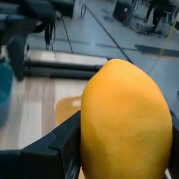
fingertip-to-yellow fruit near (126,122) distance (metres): 0.033
